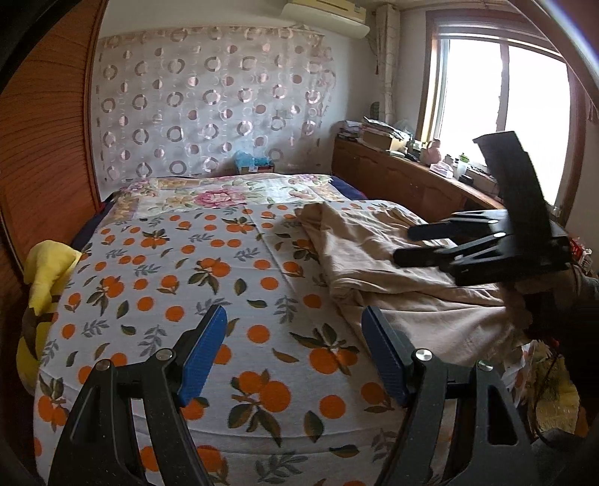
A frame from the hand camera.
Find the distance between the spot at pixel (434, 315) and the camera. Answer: 0.6 feet.
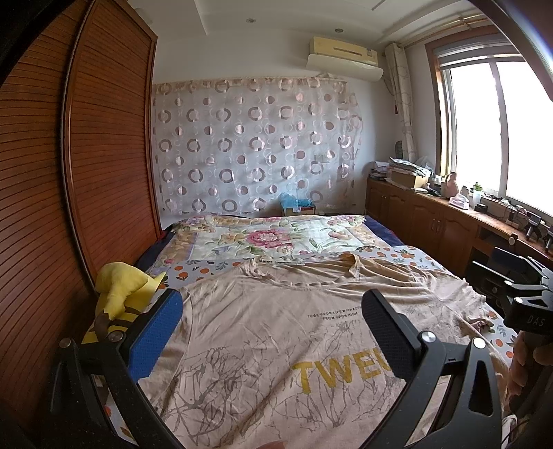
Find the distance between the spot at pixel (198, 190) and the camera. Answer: 6.8 feet.
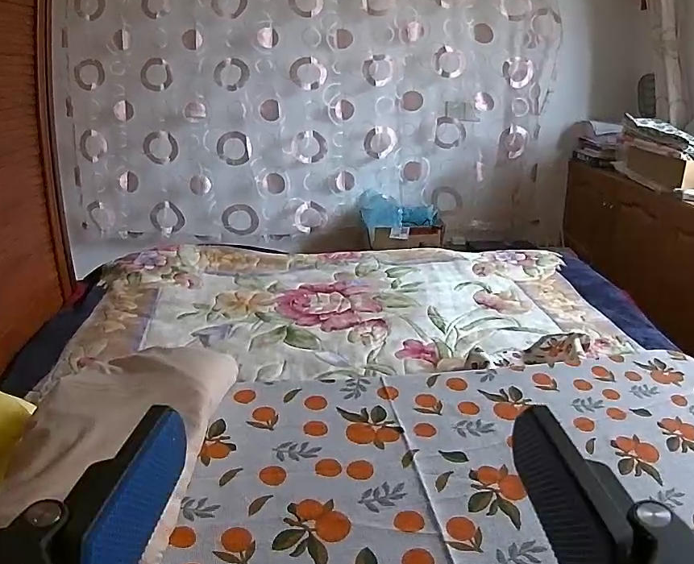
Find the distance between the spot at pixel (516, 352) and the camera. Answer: 3.3 feet.
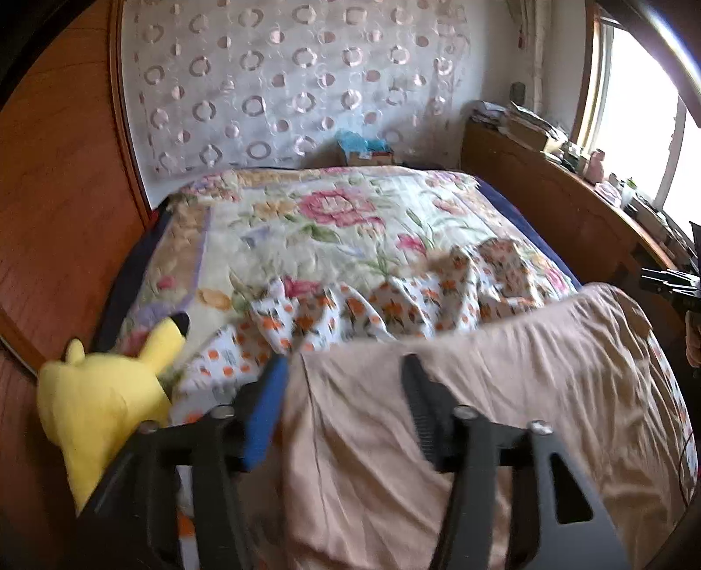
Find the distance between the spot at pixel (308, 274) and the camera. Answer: 2.1 feet.
